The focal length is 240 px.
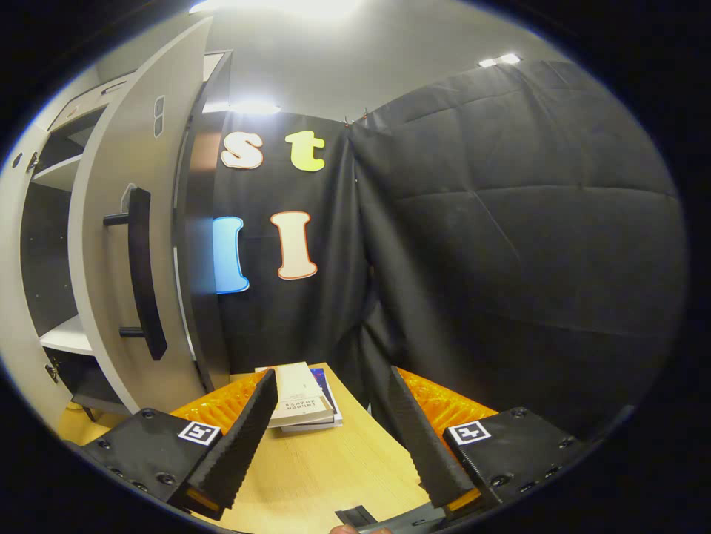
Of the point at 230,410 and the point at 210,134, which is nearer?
the point at 230,410

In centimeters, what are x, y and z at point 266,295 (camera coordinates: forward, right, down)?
(87.8, -35.1, 12.8)

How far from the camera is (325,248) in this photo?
41.45 inches

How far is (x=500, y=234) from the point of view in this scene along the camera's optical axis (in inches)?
21.53

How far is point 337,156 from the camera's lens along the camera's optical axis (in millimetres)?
1122

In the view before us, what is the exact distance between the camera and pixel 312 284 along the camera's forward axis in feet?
3.305

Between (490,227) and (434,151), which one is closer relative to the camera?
(490,227)

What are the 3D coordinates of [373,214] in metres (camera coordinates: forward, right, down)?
(1.012, 0.082, -0.260)

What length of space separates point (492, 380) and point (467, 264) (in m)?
0.406

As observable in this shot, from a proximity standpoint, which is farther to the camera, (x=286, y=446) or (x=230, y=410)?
(x=286, y=446)

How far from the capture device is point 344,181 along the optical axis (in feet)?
3.639

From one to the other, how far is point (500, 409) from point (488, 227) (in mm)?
615

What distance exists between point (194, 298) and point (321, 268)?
2.367 feet

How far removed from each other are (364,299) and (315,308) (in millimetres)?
243

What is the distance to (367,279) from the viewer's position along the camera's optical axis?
111.4cm

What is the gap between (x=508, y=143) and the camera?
0.473 meters

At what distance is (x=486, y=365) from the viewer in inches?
22.52
